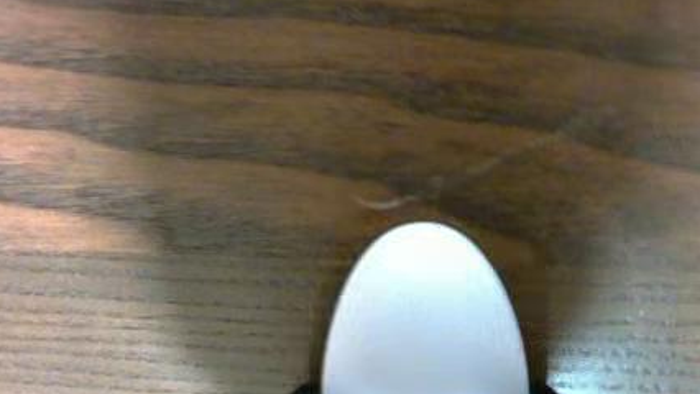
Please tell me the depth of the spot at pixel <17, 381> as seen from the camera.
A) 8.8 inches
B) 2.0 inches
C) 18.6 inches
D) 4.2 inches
D

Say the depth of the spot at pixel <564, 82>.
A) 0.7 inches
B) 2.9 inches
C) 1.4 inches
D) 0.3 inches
B

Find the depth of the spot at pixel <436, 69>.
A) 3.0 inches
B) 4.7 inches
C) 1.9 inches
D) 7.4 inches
A

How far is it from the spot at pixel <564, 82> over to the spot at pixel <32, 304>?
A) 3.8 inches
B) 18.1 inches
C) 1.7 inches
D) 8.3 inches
A

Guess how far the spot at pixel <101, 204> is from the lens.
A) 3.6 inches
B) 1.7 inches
A

